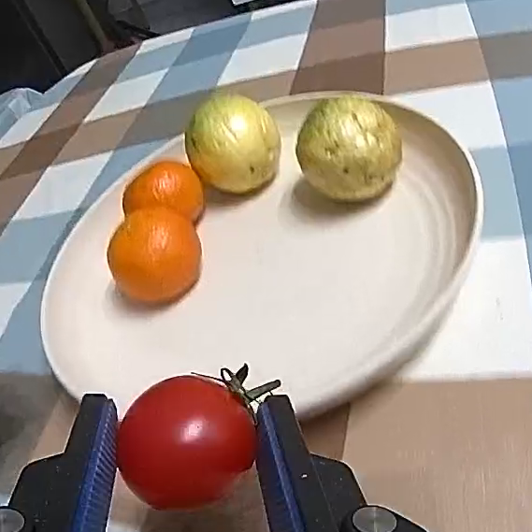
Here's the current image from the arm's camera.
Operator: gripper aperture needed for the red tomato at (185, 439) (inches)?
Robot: 1.2 in
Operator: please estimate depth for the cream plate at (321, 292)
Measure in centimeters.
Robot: 22.6 cm
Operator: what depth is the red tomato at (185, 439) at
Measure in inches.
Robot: 4.5 in
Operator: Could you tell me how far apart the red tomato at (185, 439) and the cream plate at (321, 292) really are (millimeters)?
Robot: 127 mm
